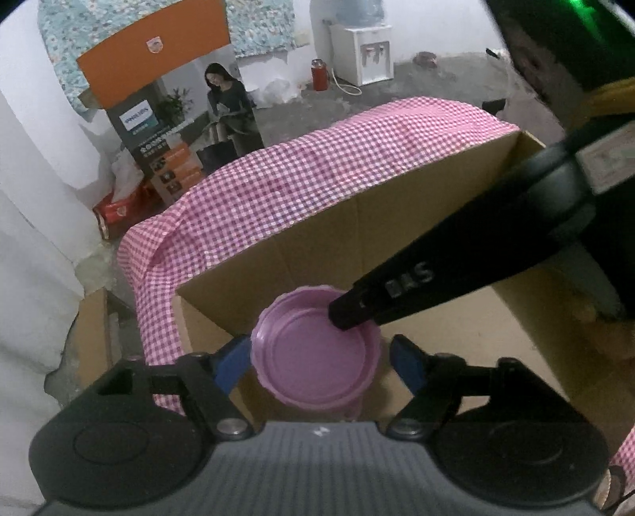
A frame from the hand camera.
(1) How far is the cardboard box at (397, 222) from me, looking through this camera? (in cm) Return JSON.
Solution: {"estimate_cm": 21.9}
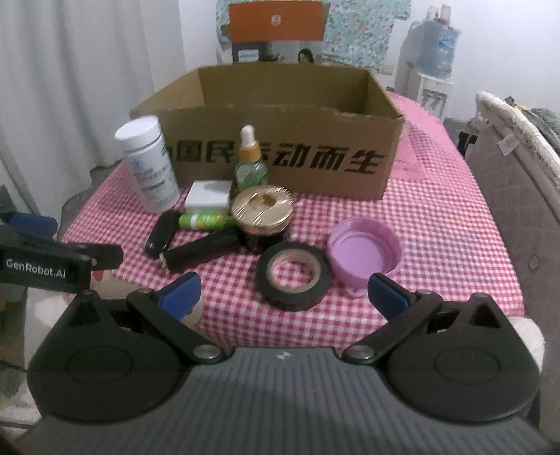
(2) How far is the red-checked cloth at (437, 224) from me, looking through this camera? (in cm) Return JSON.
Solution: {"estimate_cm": 28.7}
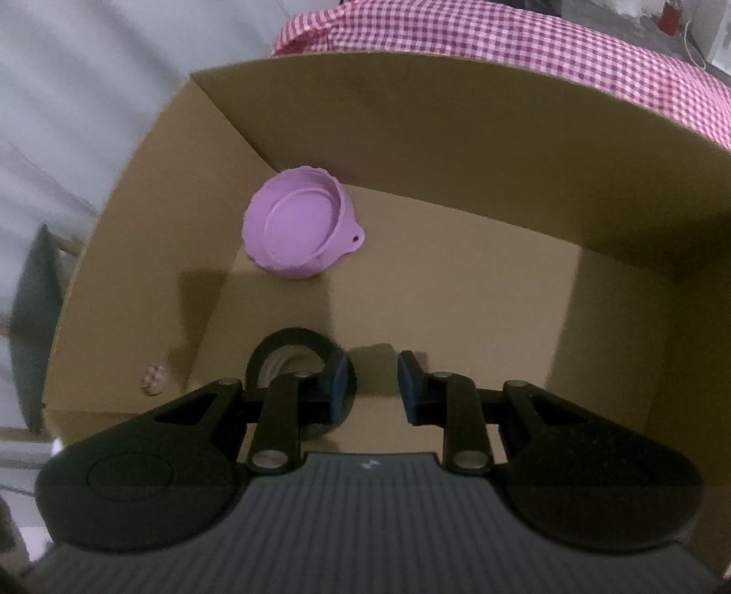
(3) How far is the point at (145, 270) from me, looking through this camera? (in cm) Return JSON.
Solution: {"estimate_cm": 16.8}
